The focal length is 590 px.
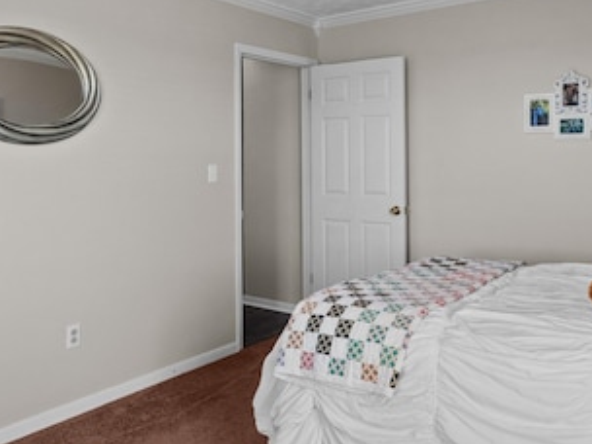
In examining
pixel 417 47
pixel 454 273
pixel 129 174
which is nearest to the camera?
pixel 454 273

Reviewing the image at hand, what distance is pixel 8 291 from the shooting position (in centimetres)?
293

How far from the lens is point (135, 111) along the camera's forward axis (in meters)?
3.39

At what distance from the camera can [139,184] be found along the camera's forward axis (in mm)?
3457

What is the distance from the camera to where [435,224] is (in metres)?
4.19

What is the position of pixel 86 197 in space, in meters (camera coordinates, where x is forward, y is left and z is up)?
(3.21, 1.11, 0.14)

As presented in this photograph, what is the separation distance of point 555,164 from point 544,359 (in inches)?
86.3

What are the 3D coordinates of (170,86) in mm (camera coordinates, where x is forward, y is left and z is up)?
(3569, 758, 833)

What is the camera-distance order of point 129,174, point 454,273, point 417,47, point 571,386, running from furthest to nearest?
point 417,47 → point 129,174 → point 454,273 → point 571,386

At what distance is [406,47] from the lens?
4.21 meters

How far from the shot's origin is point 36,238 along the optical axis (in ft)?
9.89

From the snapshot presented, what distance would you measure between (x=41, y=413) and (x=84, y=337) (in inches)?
15.9

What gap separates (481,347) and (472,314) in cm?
21

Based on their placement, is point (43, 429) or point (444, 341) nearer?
point (444, 341)

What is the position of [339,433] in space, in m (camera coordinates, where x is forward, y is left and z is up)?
(2.15, -0.16, -0.74)

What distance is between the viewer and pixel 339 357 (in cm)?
214

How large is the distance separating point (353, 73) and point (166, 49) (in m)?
1.48

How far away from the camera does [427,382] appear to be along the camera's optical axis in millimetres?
1994

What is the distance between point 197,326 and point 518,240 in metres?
2.16

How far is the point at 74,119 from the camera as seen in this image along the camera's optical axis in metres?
3.05

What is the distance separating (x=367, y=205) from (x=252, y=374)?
1.50m

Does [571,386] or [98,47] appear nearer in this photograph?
[571,386]

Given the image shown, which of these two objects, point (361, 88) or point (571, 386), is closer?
point (571, 386)
